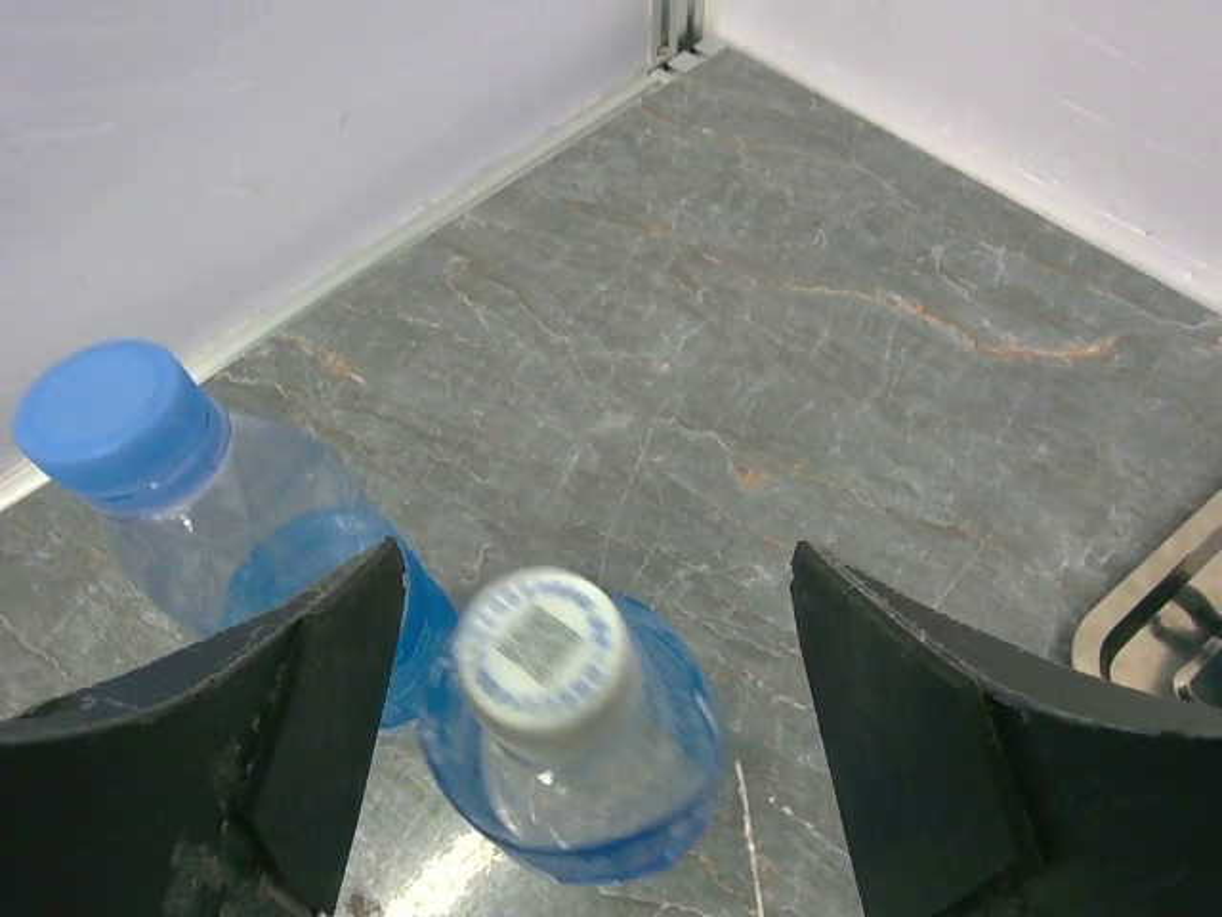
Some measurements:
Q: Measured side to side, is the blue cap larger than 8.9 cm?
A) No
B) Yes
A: A)
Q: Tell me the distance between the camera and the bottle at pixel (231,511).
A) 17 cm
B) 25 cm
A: A)
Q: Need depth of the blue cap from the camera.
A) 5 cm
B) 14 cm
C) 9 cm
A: B)
